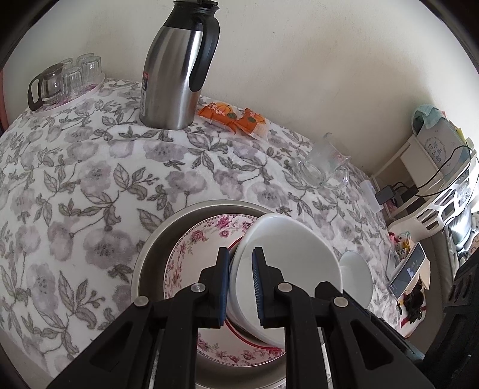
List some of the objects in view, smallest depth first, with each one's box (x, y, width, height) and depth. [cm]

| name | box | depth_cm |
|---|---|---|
| floral plate | [164, 214, 120, 152] | 20.5 |
| clear glass mug | [296, 133, 55, 57] | 34.2 |
| orange snack packet | [198, 102, 41, 31] | 37.3 |
| orange snack packet | [235, 108, 35, 34] | 38.6 |

